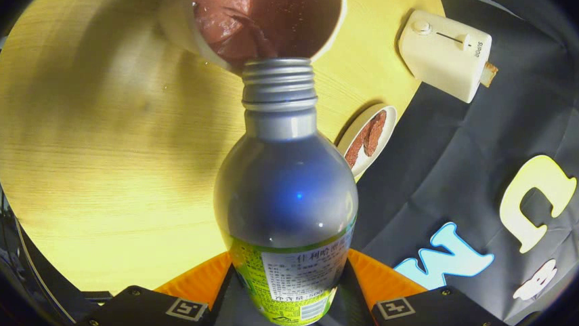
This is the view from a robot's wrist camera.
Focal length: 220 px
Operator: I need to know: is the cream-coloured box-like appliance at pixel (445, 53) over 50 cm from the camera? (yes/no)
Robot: no
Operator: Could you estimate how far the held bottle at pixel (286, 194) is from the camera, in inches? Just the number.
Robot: 2.9
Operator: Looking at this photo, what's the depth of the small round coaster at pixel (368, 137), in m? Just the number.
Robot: 0.485
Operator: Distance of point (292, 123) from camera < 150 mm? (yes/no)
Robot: yes
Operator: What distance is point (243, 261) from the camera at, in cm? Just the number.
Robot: 9.1
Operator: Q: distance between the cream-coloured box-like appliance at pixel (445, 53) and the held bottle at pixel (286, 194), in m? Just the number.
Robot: 0.433
